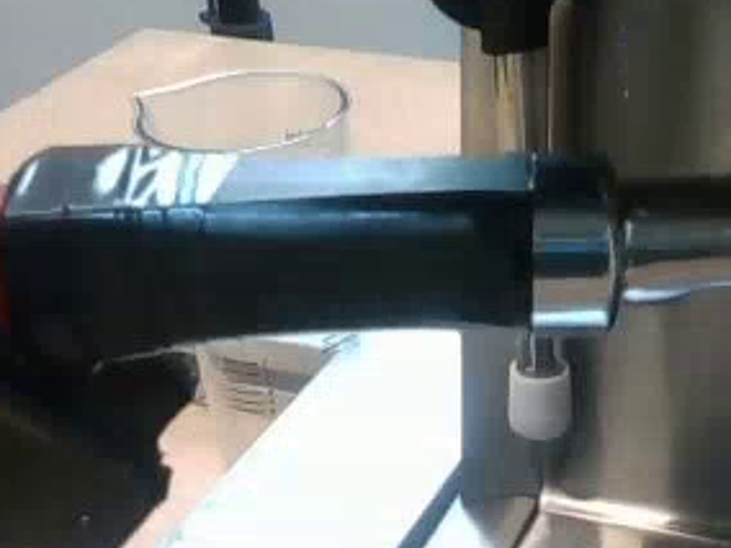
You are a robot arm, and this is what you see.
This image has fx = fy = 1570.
I'd like to know how much farther the spot at (x=366, y=343) is than the spot at (x=626, y=397) from where the camera is. (in m) Digits only.
0.094
I'd like to know how much farther the spot at (x=158, y=73) is than the spot at (x=644, y=52) from where the camera is. (in m) Digits only.
0.453
How far are the spot at (x=109, y=464) and the spot at (x=626, y=397) from each other (m)? Digits only.
0.131
Is the spot at (x=109, y=464) at less than 0.14 meters from the camera? Yes or no?
no
